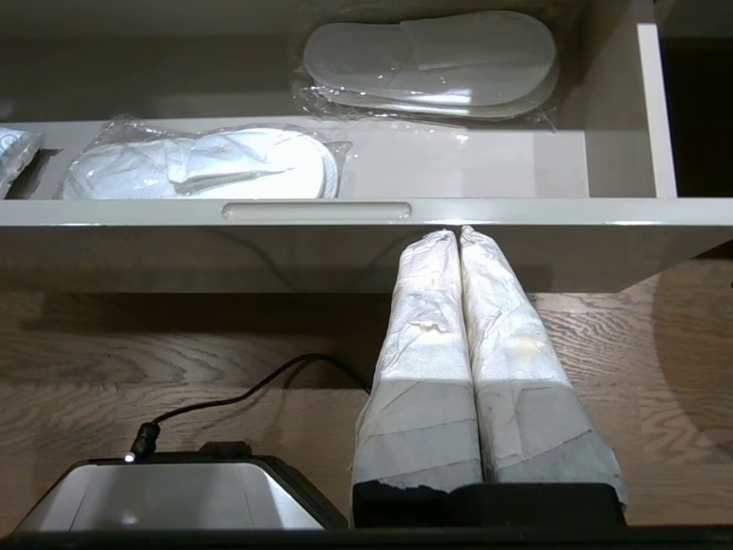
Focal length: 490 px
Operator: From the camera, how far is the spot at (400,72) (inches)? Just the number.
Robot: 20.7
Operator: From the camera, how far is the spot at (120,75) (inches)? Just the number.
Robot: 23.9
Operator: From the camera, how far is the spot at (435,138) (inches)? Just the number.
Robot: 21.3
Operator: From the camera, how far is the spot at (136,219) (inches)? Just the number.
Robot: 13.1
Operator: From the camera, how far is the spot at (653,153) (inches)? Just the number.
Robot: 13.8
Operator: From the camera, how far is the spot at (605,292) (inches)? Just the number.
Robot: 17.9
